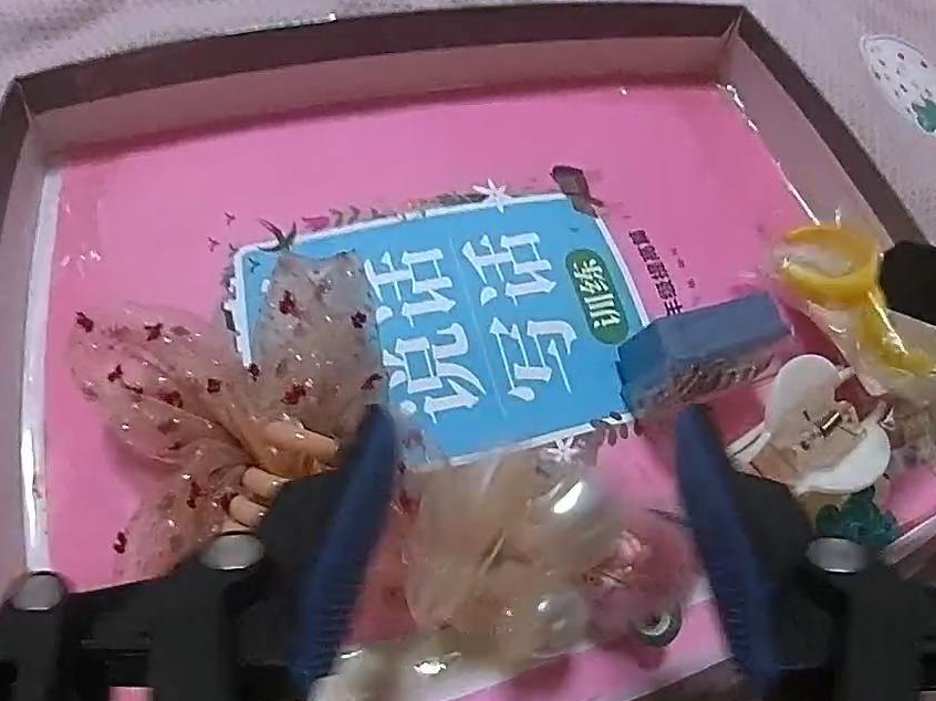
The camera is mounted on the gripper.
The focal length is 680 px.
Which image direction, right or left, takes a centred tool away from the sheer sequinned bow clip at 189,395? right
To bring the camera into contact with one of the pink book at 365,173 or the sheer sequinned bow clip at 189,395, which needs less travel? the sheer sequinned bow clip
If a divider is placed between the pink book at 365,173 and the sheer sequinned bow clip at 189,395, on which side of it in the image does the sheer sequinned bow clip at 189,395 end up, left or right? left
